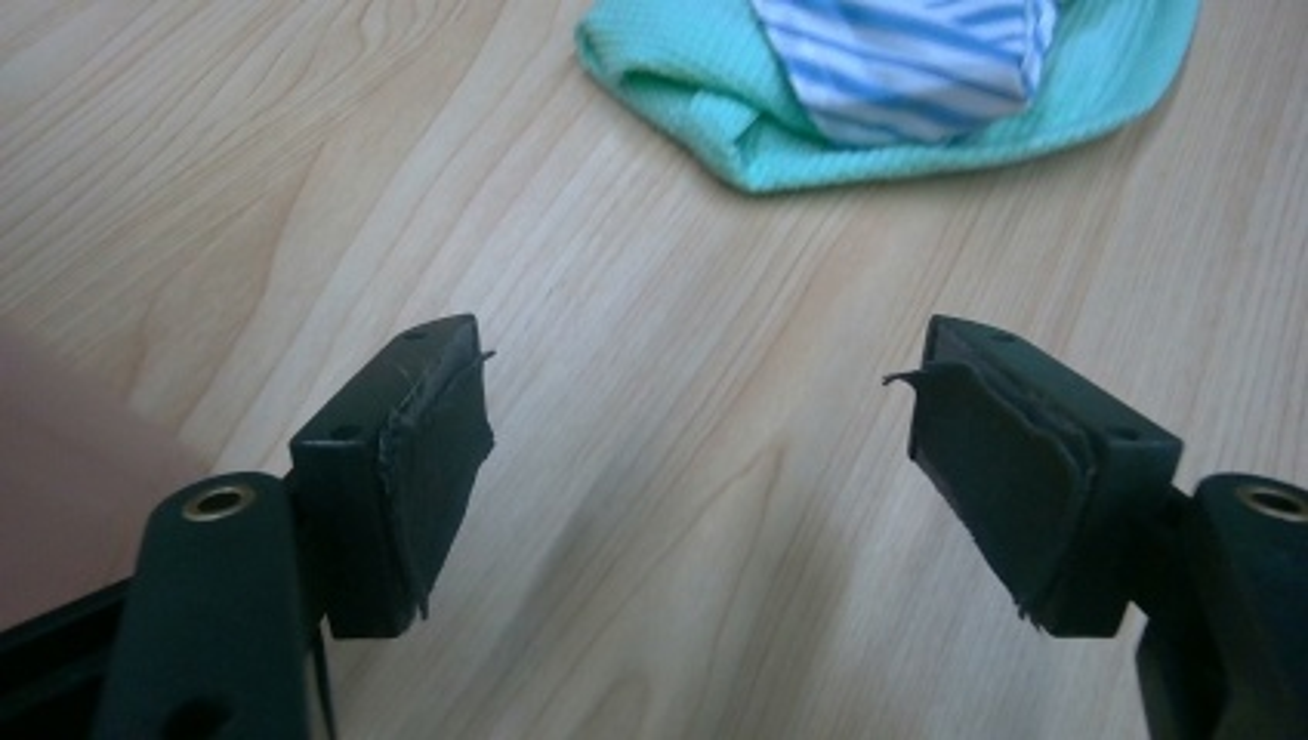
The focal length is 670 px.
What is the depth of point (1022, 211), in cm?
15.7
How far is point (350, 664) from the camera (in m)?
0.12
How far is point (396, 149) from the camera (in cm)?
16.8
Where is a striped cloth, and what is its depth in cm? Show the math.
Position in the image: (911, 69)
Opposite edges: (788, 74), (1038, 74)
Span in the image = 1038 - 788 = 250 px
Actual span ~ 5.5 cm
Depth = focal length * actual span / span in the image = 670 * 5.5 / 250 = 14.7 cm
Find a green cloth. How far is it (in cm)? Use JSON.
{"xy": [674, 53], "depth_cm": 15.6}
